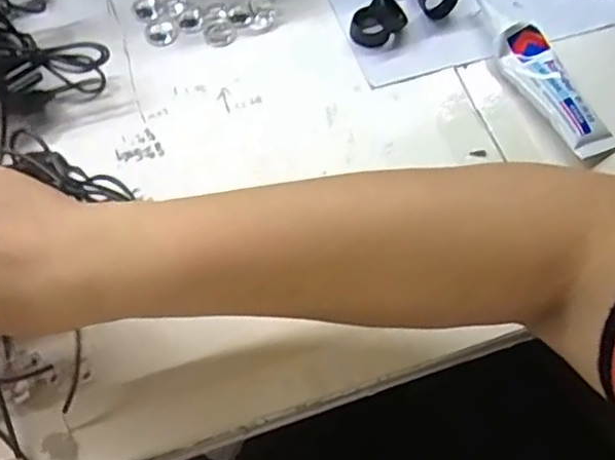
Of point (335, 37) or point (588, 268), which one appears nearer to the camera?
point (588, 268)

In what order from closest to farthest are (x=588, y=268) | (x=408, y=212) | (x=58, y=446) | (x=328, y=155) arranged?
(x=588, y=268)
(x=408, y=212)
(x=58, y=446)
(x=328, y=155)

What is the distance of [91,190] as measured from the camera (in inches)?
13.42

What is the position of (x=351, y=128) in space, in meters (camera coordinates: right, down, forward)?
(0.030, -0.067, 0.426)

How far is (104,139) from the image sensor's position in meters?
0.423

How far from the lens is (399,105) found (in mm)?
436

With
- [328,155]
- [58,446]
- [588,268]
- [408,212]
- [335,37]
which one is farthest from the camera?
[335,37]

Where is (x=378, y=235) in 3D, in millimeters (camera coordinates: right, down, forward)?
(31, 3, 270)

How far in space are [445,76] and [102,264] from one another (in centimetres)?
28.0

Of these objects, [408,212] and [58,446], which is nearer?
[408,212]

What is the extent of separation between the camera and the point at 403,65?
45.2cm

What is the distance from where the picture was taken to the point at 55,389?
34.2 centimetres

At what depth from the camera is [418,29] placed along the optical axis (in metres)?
0.463

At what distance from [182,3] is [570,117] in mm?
283

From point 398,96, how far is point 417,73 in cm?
2.5

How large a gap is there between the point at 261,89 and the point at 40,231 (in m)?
0.209

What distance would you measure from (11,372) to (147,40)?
248 mm

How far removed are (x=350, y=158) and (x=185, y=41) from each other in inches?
5.89

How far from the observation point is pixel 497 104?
0.432 meters

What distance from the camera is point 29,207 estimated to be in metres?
0.284

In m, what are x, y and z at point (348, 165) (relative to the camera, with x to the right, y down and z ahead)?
(0.027, -0.042, 0.417)

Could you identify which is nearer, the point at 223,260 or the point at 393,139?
the point at 223,260

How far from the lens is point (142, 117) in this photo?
43.1cm
